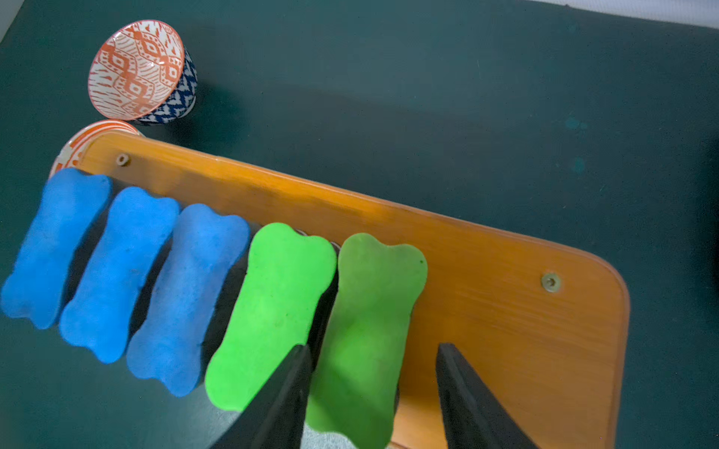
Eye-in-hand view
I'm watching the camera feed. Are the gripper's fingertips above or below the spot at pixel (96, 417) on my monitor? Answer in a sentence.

In the image, the gripper's fingertips are above the spot at pixel (96, 417).

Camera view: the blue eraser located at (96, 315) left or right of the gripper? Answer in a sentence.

The blue eraser located at (96, 315) lies to the gripper's left.

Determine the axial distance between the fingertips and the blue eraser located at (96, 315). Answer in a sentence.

Only counting the approach direction, the blue eraser located at (96, 315) is forward of the fingertip plane by 2.0 centimeters.

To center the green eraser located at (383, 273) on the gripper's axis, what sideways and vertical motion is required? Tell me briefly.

Move 0.3 centimeters to the right and 2.8 centimeters up.

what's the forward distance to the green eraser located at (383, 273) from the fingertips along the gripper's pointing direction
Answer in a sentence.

Along the gripper's pointing direction, the green eraser located at (383, 273) lies ahead of the fingertips by 1.7 centimeters.

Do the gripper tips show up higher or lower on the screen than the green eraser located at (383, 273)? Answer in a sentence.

In the picture, the gripper tips appear lower than the green eraser located at (383, 273).

